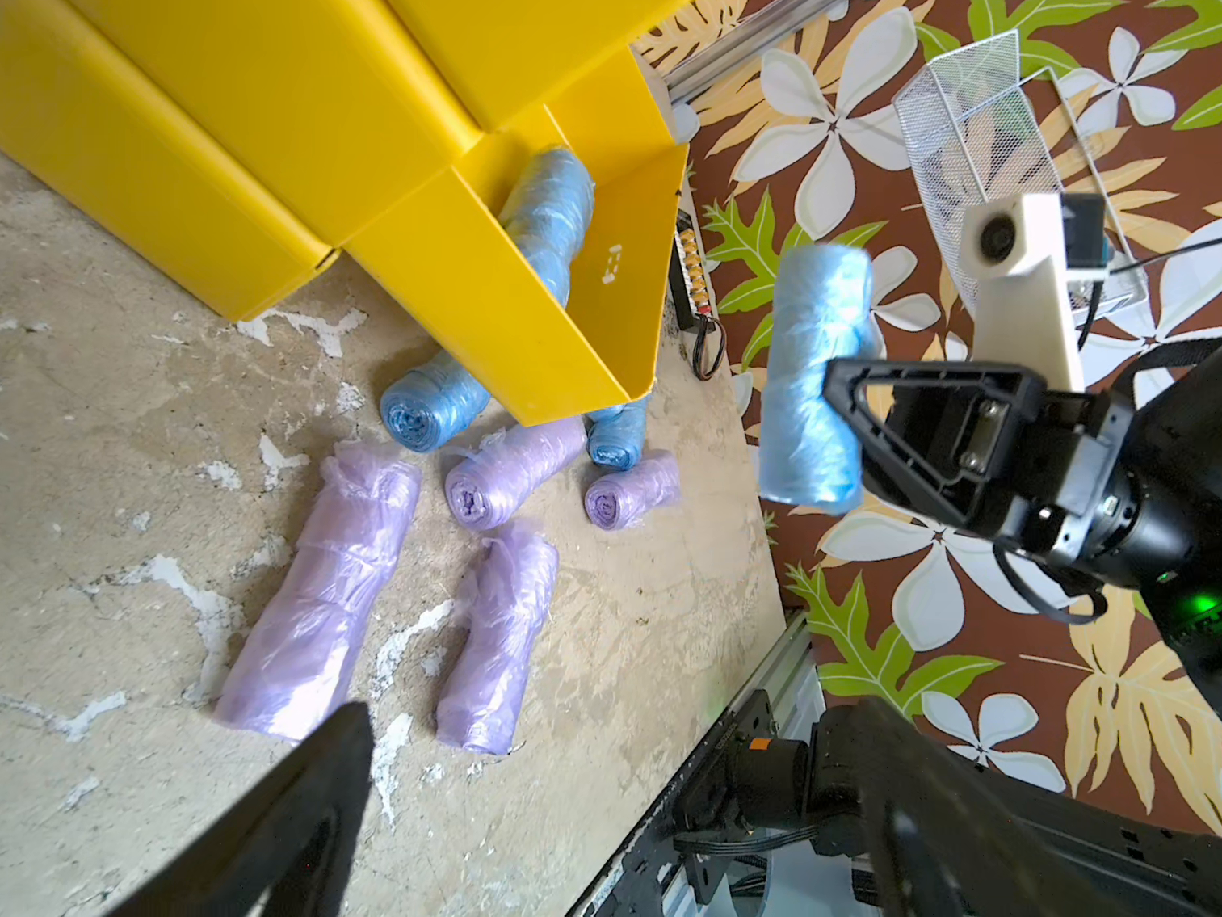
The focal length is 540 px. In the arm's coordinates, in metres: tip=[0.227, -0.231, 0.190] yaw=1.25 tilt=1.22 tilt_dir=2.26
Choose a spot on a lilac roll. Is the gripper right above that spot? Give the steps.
Lilac roll: pixel (288, 683)
Spot straight below the gripper: (189, 721)
Gap right in the image ≈ 0.015 m
Gap up in the image ≈ 0.011 m
Image right, in the arm's axes = (cos(yaw), sin(yaw)) = (cos(1.25), sin(1.25)) = (0.315, 0.949)
Image up, in the arm's axes = (-sin(yaw), cos(yaw)) = (-0.949, 0.315)
Move = gap right × image right + gap up × image up = 0.015 × (0.315, 0.949) + 0.011 × (-0.949, 0.315) = (-0.006, 0.018) m
New position = tip + move = (0.227, -0.231) + (-0.006, 0.018) = (0.221, -0.213) m
Length of the move = √((-0.006)² + 0.018²) = 0.019 m
Lined up (within 0.02 m)? 0.019 < 0.02, so yes
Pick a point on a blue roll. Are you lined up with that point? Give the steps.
Blue roll: pixel (811, 450)
Spot straight below the gripper: (189, 721)
Gap right in the image ≈ 0.123 m
Gap up in the image ≈ 0.092 m
Image right, in the arm's axes = (cos(yaw), sin(yaw)) = (cos(1.25), sin(1.25)) = (0.315, 0.949)
Image up, in the arm's axes = (-sin(yaw), cos(yaw)) = (-0.949, 0.315)
Move = gap right × image right + gap up × image up = 0.123 × (0.315, 0.949) + 0.092 × (-0.949, 0.315) = (-0.049, 0.146) m
New position = tip + move = (0.227, -0.231) + (-0.049, 0.146) = (0.178, -0.085) m
Length of the move = √((-0.049)² + 0.146²) = 0.154 m
Lined up (within 0.02 m)? 0.154 ≥ 0.02, so no
